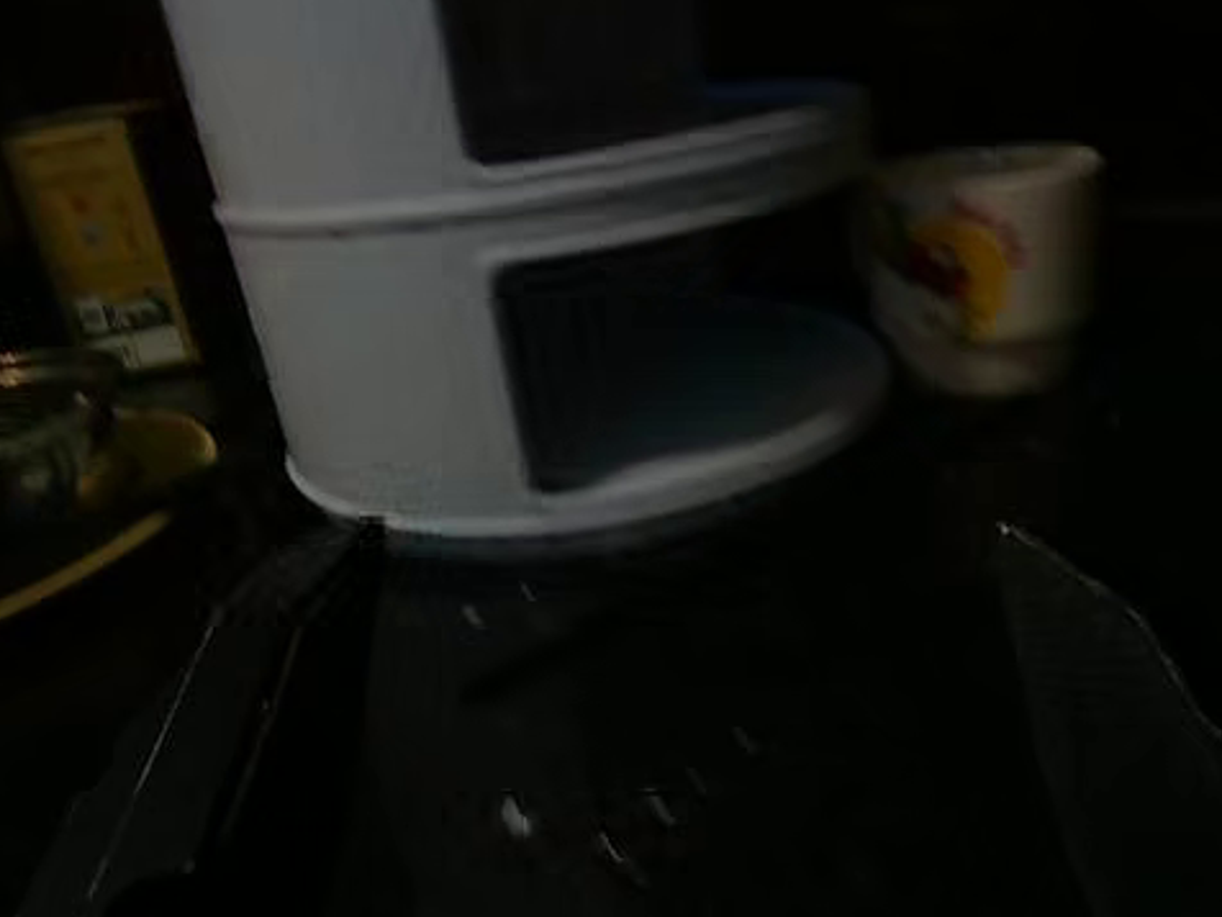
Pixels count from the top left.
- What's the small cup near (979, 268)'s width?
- About 8.1 cm.
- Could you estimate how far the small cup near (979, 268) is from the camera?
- The small cup near (979, 268) sits about 37.0 cm away.
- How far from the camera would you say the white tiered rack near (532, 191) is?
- About 28.6 cm from the camera.
